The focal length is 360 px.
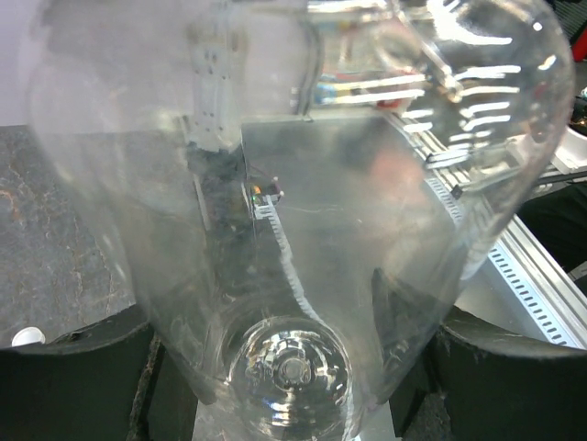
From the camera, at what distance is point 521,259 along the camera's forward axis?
2.111 feet

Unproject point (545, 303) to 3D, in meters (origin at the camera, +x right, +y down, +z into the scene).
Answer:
(0.408, 0.134, 0.588)

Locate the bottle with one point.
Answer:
(293,211)

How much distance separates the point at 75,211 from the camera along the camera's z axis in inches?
22.60

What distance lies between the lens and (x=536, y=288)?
60.7 cm

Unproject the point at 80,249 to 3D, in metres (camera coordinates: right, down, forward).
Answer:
(-0.328, 0.041, 0.535)

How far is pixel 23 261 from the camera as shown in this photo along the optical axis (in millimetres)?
510

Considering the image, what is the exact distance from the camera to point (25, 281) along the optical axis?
0.492 meters

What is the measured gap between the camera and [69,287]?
497 millimetres

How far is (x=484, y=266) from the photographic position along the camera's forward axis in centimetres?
62.8

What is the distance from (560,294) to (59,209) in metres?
0.842

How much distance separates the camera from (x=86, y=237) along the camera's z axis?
0.549 m

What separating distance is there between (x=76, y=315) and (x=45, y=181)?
0.270m
